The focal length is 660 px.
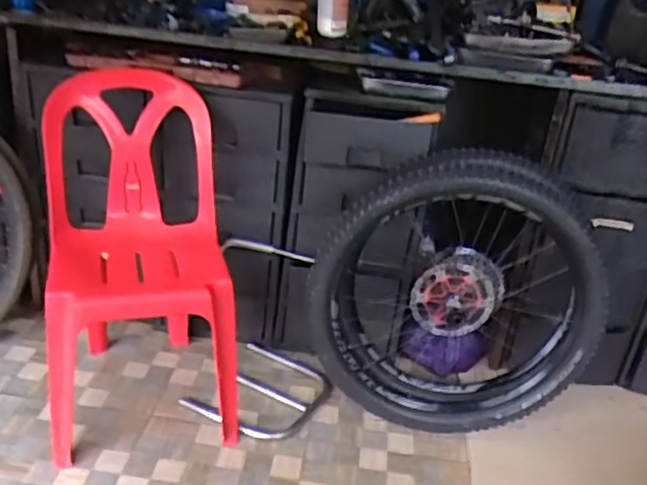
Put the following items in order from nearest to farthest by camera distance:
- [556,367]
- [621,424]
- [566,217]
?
[566,217] → [556,367] → [621,424]

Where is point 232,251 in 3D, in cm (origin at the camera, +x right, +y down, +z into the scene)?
(-23.3, 2.2, 168.4)

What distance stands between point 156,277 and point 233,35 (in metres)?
0.631

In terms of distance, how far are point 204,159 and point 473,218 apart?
687mm

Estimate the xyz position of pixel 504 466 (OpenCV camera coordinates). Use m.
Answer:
(0.441, 0.546, 1.614)

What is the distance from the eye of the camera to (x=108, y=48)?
1.770 metres

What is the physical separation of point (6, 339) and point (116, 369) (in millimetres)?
339

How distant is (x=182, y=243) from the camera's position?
1602 millimetres

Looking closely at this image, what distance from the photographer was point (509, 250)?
1.666 metres

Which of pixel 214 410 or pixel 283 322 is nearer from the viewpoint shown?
pixel 214 410

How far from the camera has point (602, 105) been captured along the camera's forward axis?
159.6cm

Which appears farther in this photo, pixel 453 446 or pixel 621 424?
pixel 621 424

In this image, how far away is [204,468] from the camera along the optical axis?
4.937ft

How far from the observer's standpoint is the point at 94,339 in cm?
183.4

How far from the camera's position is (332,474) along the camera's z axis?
1.531 meters

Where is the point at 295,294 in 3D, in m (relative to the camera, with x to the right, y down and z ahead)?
(-0.079, 0.147, 1.856)

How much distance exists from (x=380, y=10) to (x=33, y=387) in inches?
54.96

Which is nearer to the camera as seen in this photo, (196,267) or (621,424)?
(196,267)

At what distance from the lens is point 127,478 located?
1.469 m

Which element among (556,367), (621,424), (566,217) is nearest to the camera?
(566,217)

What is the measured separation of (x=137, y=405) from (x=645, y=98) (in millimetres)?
1453

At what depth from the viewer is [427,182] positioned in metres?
1.422

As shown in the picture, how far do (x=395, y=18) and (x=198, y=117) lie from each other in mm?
592
